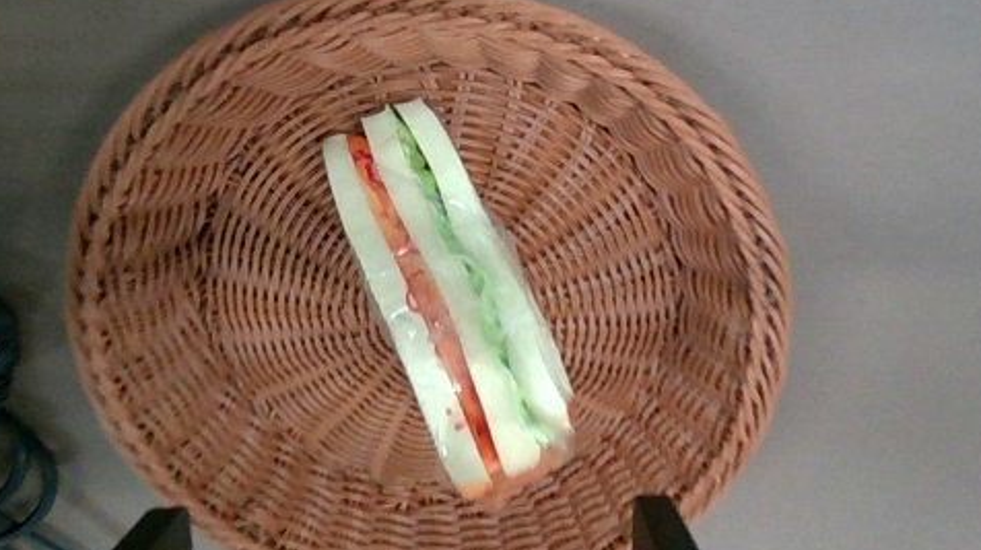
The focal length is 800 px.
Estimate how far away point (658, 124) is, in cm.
29.5
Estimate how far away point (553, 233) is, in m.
0.347
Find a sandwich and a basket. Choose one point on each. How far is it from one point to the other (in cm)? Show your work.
Sandwich: pixel (450, 293), depth ≈ 28.1 cm
Basket: pixel (660, 184), depth ≈ 33.6 cm
Offset across the image ≈ 9.3 cm
Depth offset = 33.6 − 28.1 = 5.5 cm
Straight-line distance = √(offset across the image² + depth offset²) = √(9.3² + 5.5²) = 10.8 cm
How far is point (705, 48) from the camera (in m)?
0.331
